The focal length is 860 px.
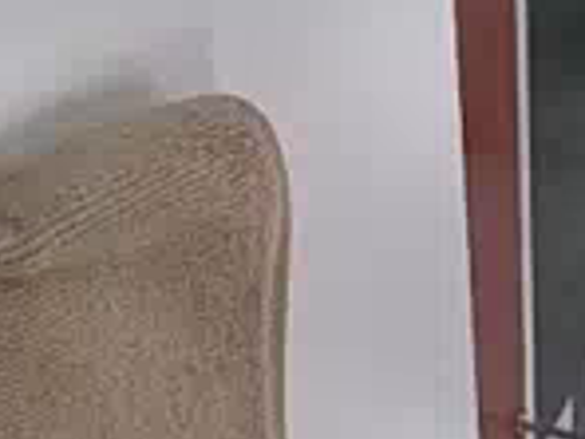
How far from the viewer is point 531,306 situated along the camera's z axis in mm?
3432

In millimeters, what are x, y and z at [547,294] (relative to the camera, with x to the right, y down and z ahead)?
(1062, 318, 3616)

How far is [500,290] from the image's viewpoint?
10.396 ft

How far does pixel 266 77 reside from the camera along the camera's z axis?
33.0cm

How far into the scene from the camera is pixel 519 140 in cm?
311.4

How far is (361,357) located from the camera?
1.355 feet

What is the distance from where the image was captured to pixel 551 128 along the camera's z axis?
3.426 m

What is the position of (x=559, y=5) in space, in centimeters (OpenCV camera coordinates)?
(102.2, -82.0, 335.6)

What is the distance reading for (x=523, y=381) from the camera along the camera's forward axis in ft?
11.343

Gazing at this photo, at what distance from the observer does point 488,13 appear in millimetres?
2792

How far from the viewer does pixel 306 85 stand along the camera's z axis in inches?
13.77

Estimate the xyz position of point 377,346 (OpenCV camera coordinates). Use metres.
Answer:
(0.041, 0.063, 0.424)
